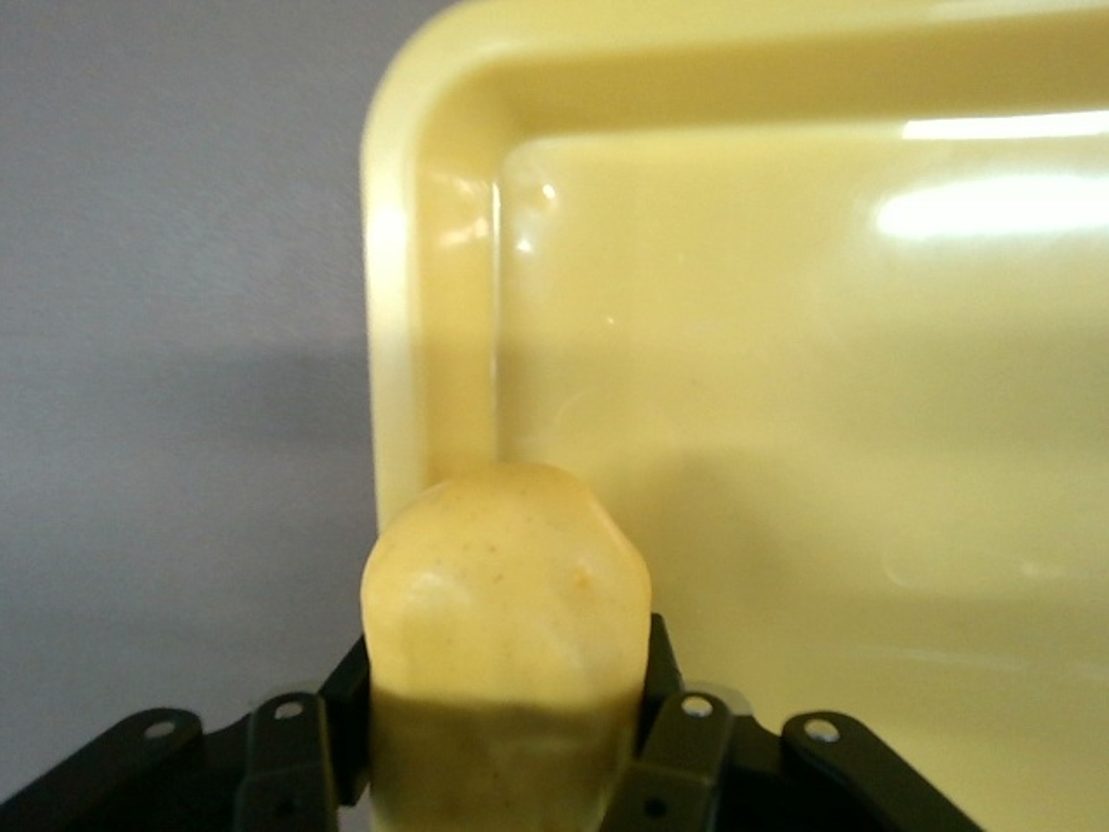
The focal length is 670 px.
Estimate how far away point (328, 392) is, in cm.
21.4
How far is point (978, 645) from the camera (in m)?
0.177
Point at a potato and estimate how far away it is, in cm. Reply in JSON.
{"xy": [506, 590], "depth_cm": 11.9}
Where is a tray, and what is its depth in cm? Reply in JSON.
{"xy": [752, 264], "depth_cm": 17.5}
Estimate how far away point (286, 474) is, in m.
0.223
